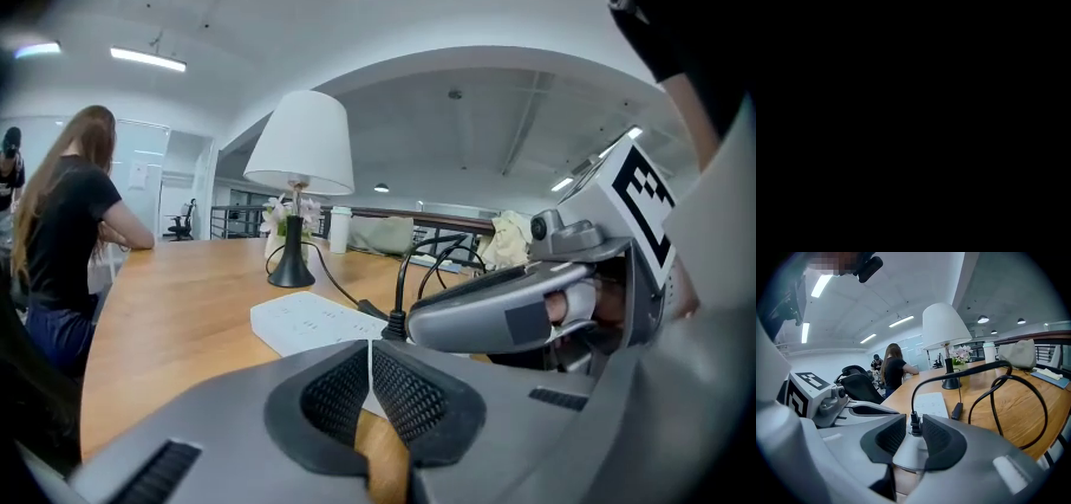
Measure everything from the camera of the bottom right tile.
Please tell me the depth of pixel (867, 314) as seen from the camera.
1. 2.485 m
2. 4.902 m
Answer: 1
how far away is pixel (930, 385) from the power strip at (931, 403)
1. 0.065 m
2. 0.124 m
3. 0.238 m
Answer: 3
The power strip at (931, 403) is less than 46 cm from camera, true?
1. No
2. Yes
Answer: 2
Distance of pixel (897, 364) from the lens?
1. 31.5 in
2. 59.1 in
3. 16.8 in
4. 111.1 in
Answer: 1
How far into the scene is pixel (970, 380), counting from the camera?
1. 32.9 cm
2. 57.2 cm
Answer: 1
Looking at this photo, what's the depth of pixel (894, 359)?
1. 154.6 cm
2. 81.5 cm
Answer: 2
